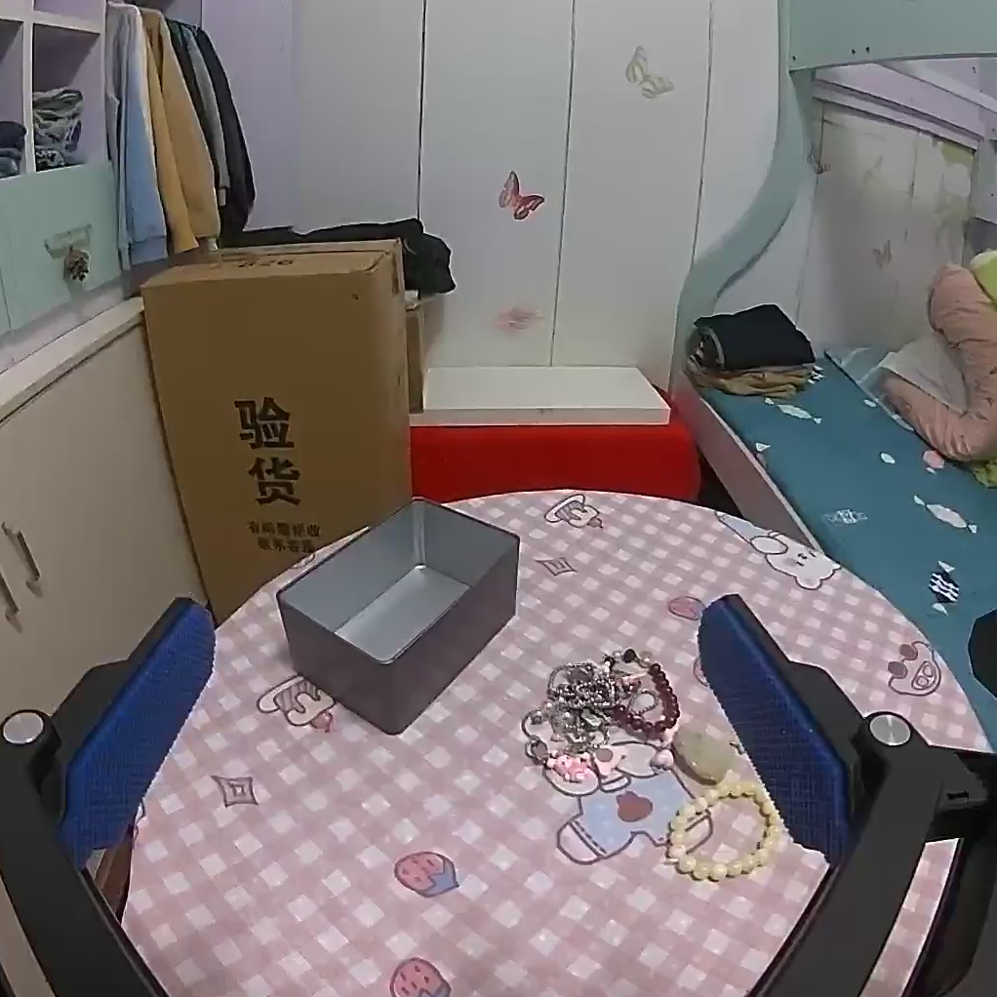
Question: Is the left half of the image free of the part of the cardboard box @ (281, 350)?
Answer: no

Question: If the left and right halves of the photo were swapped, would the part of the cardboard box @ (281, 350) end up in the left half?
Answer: no

